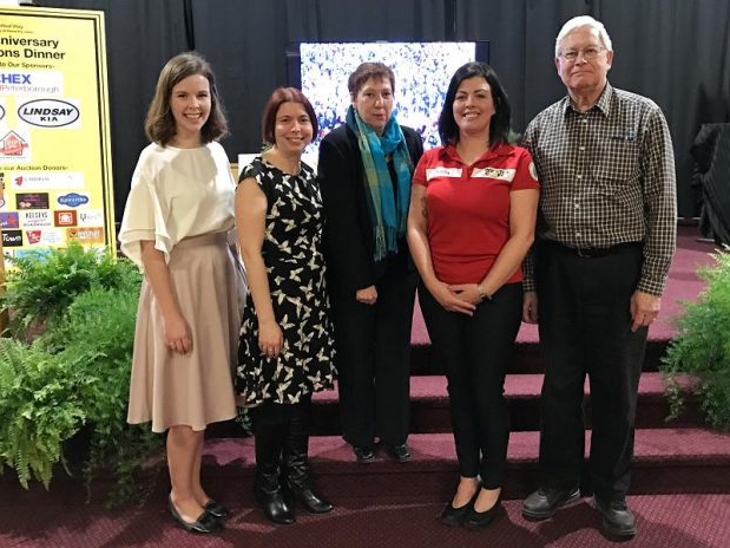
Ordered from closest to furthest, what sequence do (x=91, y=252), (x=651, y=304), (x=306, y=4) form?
(x=651, y=304) → (x=91, y=252) → (x=306, y=4)

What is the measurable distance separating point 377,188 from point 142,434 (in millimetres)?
1273

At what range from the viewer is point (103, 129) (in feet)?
15.5

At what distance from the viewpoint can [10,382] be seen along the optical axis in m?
2.41

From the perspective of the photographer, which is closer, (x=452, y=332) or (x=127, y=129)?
(x=452, y=332)

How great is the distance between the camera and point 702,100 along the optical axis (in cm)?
608

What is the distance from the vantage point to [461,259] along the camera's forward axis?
2077mm

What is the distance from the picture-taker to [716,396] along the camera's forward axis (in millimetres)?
2647

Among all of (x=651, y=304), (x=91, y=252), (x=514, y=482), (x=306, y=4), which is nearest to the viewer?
(x=651, y=304)

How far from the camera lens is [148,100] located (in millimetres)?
5718

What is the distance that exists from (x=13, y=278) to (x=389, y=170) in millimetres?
1919

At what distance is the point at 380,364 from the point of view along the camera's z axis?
2.38 meters

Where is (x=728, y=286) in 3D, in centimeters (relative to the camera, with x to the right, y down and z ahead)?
(148, 5, 268)

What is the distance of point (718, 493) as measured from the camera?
2519 millimetres

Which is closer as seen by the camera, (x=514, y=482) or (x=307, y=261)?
(x=307, y=261)

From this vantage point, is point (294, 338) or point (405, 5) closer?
point (294, 338)

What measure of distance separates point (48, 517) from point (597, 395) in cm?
199

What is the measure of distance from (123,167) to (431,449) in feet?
14.0

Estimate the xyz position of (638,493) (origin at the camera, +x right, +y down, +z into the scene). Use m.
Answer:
(1.05, 0.84, 2.53)

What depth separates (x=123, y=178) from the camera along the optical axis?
5.84m

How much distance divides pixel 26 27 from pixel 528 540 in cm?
437

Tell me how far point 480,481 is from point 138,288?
1.80 m

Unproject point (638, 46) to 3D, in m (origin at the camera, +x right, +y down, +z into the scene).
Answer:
(2.49, -2.06, 6.01)
